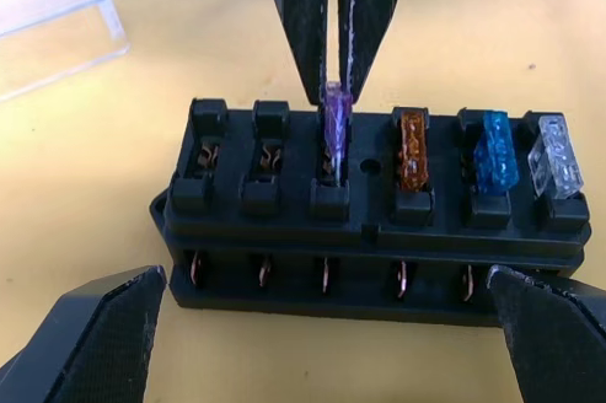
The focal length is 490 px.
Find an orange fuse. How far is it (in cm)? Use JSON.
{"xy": [413, 167], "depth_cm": 10.7}
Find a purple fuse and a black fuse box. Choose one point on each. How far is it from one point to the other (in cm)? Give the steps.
Purple fuse: pixel (337, 100), depth ≈ 9.9 cm
Black fuse box: pixel (263, 237), depth ≈ 10.9 cm
Gap across the image ≈ 3.2 cm
Depth gap = 10.9 - 9.9 = 1.0 cm
Distance = sqrt(gap across the image^2 + depth gap^2) = sqrt(3.2^2 + 1.0^2) = 3.4 cm
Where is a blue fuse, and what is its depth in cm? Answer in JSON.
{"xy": [493, 155], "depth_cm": 10.5}
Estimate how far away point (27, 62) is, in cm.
17.3
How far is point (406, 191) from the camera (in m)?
0.106
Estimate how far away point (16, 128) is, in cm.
15.8
